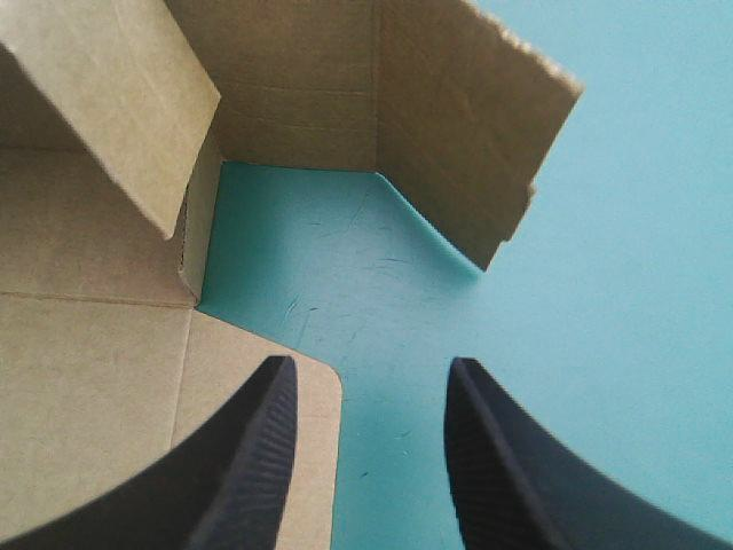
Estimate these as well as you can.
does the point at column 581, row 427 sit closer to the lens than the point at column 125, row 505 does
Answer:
no
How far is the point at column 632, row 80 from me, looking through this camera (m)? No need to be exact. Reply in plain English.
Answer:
Maybe 0.39 metres.
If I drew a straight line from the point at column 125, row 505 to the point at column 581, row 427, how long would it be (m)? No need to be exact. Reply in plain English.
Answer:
About 0.32 metres, straight-line.
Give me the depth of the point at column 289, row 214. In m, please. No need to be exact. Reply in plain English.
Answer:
Roughly 0.37 metres from the viewpoint.
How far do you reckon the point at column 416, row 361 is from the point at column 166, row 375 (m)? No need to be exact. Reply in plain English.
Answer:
roughly 0.15 metres
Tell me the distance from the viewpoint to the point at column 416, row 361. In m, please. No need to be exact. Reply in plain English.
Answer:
Roughly 0.34 metres from the viewpoint.
